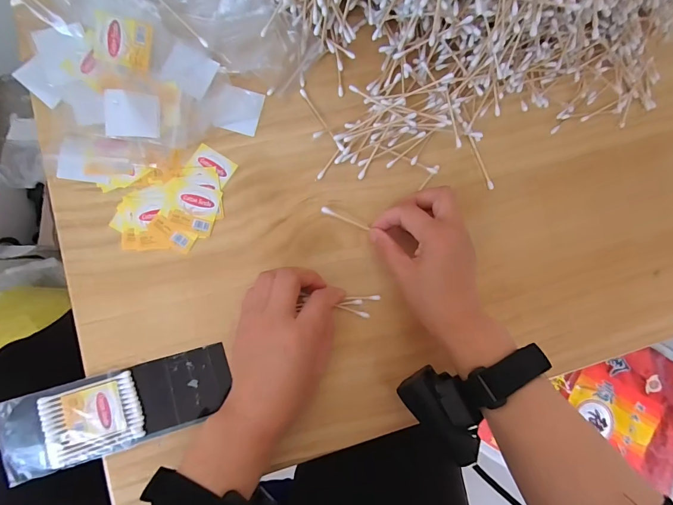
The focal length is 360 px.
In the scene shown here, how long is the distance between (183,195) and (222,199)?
0.034 m

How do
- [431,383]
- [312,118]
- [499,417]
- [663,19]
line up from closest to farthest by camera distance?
[499,417] → [431,383] → [312,118] → [663,19]

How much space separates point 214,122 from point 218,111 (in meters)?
0.012

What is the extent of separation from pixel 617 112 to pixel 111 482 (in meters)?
0.599

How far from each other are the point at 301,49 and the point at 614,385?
3.469 feet

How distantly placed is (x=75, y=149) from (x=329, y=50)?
9.81 inches

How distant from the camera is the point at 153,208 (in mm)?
321

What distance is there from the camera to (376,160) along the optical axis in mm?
351

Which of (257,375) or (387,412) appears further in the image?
(387,412)

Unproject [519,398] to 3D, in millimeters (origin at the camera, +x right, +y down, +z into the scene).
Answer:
(126, 100, 249)

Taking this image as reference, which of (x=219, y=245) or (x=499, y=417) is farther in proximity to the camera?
(x=219, y=245)

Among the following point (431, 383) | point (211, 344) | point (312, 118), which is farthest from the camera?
point (312, 118)

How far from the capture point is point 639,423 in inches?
35.68

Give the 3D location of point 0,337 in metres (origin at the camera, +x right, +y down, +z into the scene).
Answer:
(-0.513, 0.131, 0.554)

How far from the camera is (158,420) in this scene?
11.96 inches

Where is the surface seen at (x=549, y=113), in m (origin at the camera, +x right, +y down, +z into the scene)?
(0.223, -0.146, 0.380)

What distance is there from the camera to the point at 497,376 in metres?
0.257

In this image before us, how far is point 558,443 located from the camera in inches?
9.03

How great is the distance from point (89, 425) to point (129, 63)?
0.308 m

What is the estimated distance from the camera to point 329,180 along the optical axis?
34.5 centimetres

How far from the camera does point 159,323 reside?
0.313m

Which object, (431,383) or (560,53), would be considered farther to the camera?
(560,53)

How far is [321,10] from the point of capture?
1.046 ft
